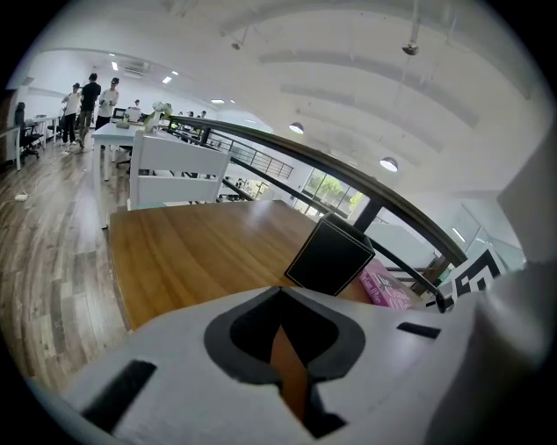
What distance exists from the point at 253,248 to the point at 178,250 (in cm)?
12.7

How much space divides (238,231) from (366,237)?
247 millimetres

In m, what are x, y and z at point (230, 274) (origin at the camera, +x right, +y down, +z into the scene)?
(-0.068, 0.074, 0.175)

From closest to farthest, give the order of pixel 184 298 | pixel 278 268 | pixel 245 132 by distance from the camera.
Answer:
pixel 184 298 → pixel 278 268 → pixel 245 132

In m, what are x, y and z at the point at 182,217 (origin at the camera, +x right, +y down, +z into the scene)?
(-0.185, -0.010, 0.222)

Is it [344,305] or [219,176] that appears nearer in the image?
[344,305]

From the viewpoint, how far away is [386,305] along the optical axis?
20.9cm

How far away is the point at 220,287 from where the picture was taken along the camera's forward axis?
0.151 metres

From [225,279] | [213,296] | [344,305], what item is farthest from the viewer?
[225,279]

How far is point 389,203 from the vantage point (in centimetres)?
45.1

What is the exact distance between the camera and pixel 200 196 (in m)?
0.509

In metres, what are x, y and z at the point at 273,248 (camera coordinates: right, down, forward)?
(-0.010, 0.055, 0.273)

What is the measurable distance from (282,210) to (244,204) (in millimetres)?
160

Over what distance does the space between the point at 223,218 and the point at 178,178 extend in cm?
29.7

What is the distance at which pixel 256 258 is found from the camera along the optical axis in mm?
226

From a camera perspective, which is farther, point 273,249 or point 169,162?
point 169,162

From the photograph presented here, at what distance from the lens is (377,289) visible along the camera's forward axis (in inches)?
9.83

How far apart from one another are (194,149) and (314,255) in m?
0.492

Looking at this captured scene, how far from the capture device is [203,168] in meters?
0.447

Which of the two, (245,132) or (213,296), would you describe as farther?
(245,132)

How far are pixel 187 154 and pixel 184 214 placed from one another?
0.281 metres

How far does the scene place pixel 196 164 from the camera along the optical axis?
0.415 metres

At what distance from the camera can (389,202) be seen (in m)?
0.450
